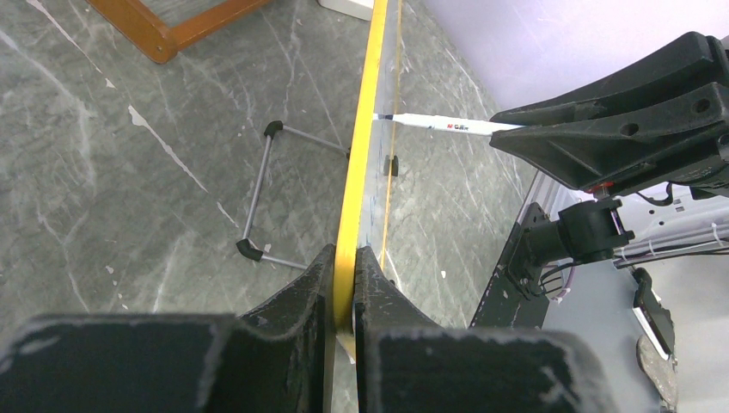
Sideways distance, fingertips to the marker seen at (436, 122)?
Options: 2.1 inches to the right | 2.1 inches to the left
Answer: 2.1 inches to the right
Would the gripper still be short of the marker seen at (436, 122) after advancing 2.7 inches in the direction it points?
Options: No | Yes
Answer: Yes
